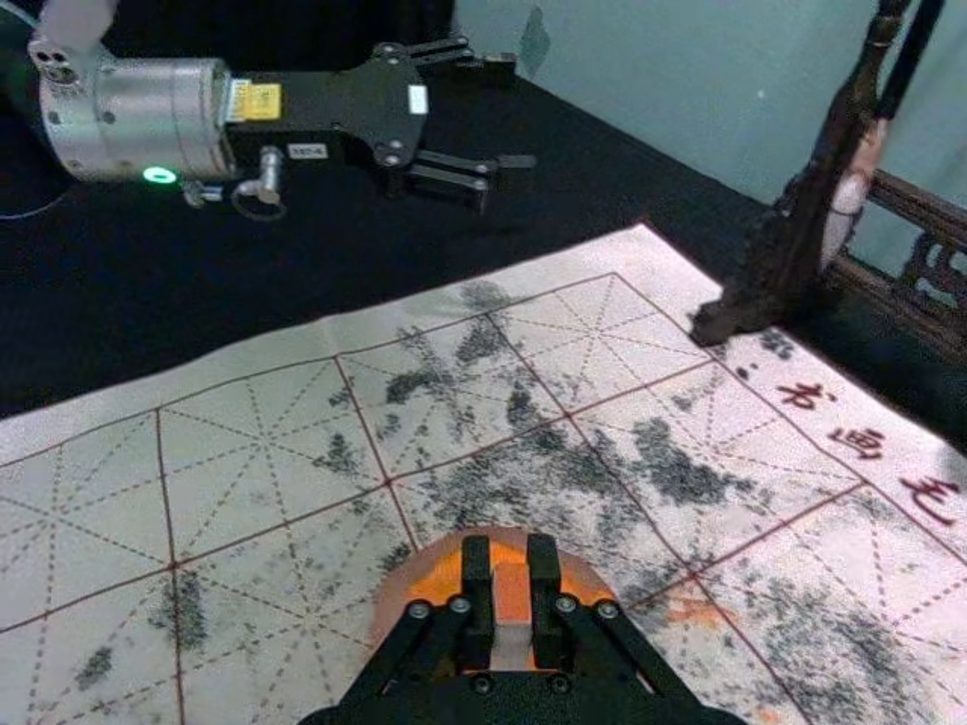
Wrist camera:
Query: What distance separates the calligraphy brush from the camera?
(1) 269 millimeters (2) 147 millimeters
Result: (1) 269 millimeters
